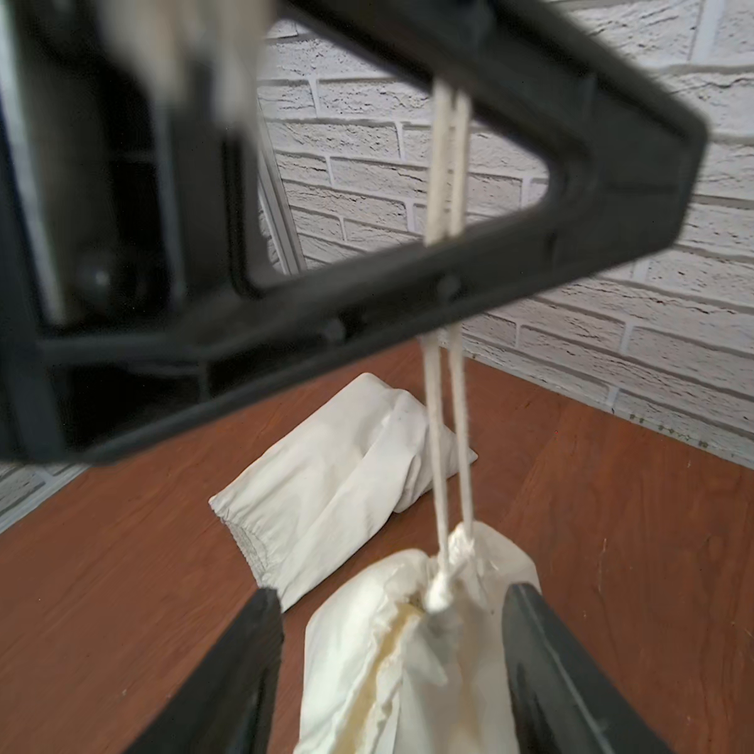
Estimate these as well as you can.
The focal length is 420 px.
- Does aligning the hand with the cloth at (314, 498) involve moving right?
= nope
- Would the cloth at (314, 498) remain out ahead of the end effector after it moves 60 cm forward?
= nope
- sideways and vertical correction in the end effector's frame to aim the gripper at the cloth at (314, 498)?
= 9.0 cm to the left / 22.6 cm down
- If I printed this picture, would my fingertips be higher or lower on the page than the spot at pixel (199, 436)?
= lower
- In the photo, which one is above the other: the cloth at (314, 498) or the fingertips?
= the cloth at (314, 498)
